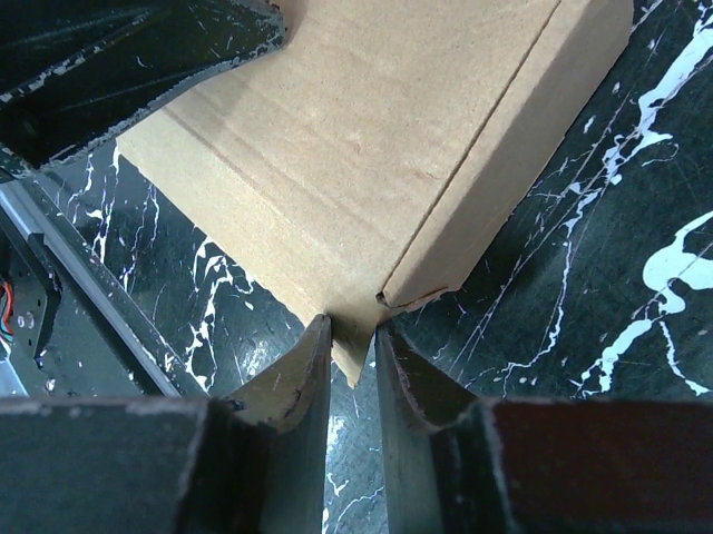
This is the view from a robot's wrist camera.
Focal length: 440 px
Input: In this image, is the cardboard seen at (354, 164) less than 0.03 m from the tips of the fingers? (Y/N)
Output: N
